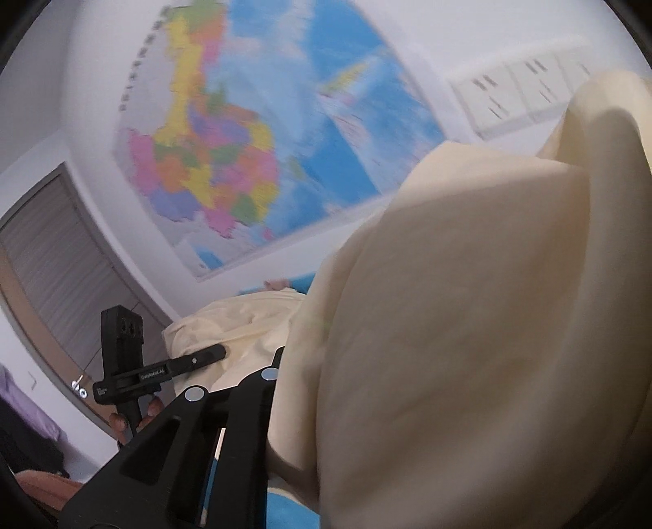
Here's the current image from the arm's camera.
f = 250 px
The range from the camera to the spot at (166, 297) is 124.8 cm.
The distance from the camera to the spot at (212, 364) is 22.8 cm.
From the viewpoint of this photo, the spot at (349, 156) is 36.3 cm away.
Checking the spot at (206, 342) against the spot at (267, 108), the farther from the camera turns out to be the spot at (267, 108).
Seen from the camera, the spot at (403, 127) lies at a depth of 30.0 cm.
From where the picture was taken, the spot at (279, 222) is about 51.4 cm away.
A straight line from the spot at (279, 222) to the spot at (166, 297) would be 114.7 cm long.
